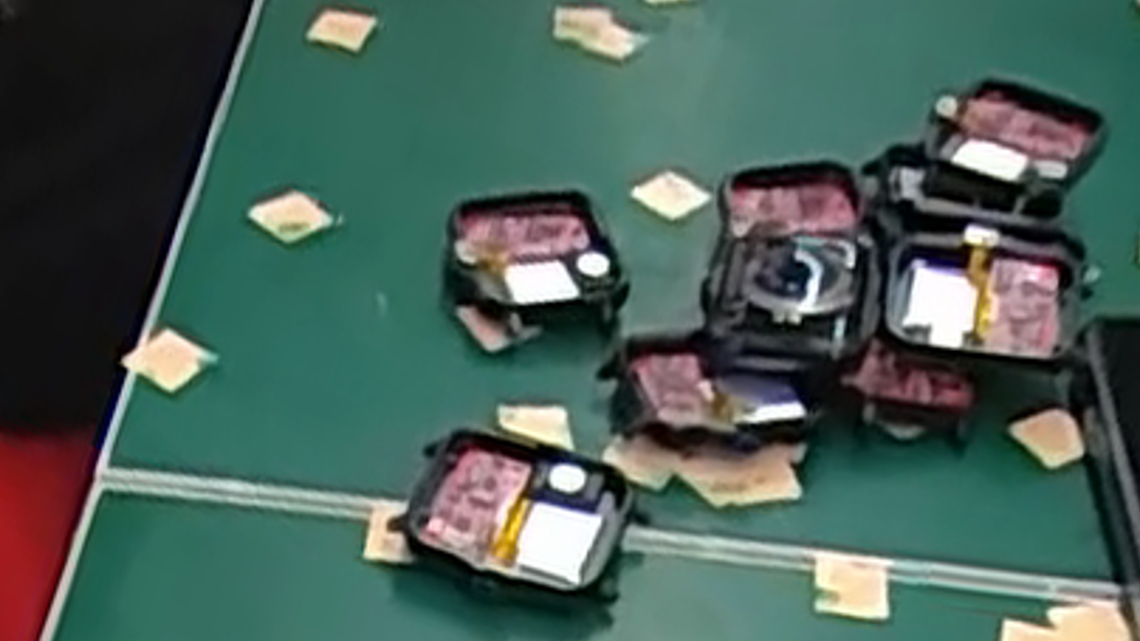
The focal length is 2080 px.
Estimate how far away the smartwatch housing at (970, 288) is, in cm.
47.7
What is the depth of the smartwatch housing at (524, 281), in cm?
49.3
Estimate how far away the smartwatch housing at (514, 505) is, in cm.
43.5
